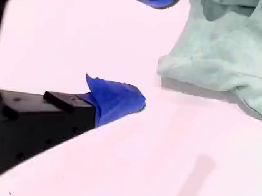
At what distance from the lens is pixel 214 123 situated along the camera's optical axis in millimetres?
199

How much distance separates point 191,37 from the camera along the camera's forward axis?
24.4cm

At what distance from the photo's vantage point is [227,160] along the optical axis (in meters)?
0.183

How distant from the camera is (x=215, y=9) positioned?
0.238 metres

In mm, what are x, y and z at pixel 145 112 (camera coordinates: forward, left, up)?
(247, -13, -14)

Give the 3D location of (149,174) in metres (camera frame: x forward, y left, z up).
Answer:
(0.221, -0.015, -0.070)

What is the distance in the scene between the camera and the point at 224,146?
18.7cm

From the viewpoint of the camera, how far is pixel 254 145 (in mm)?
175

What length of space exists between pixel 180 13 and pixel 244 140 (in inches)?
6.13

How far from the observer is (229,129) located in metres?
0.189

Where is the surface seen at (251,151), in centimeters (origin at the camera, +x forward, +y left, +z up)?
(17.5, -8.2, -4.0)

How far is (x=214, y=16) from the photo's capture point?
0.236m

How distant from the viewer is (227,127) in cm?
19.1
